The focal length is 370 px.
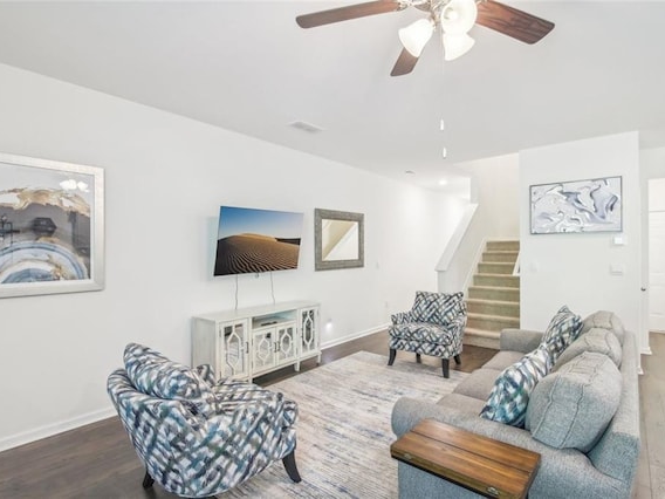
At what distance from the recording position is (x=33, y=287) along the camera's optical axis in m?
2.48

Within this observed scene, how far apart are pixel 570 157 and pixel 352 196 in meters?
2.67

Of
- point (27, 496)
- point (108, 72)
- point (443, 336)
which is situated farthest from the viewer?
point (443, 336)

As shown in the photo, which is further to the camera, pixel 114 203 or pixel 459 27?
pixel 114 203

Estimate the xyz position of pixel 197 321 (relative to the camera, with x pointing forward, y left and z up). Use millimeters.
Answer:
(3370, 1264, -672)

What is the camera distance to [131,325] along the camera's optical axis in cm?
299

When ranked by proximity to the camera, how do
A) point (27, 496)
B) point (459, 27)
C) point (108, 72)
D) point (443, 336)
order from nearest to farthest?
point (459, 27) < point (27, 496) < point (108, 72) < point (443, 336)

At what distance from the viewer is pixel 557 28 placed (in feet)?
6.73

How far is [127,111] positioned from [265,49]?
1.49 m

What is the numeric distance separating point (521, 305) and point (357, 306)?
218 centimetres

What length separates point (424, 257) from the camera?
286 inches

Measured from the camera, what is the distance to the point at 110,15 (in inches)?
74.0

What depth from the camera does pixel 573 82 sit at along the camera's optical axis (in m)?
2.71

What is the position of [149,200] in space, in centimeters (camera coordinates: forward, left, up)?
(311, 159, 42)

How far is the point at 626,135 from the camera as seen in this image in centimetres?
382

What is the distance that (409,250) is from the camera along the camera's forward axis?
266 inches

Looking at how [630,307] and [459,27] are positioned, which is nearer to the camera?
[459,27]

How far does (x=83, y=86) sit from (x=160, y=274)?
5.15 feet

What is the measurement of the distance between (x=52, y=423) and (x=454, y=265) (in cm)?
486

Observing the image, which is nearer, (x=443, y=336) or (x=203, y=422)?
(x=203, y=422)

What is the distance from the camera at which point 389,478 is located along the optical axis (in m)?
2.13

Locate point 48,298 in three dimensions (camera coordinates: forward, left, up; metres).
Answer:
(2.56, 2.04, -0.35)

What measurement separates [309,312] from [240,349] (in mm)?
1012
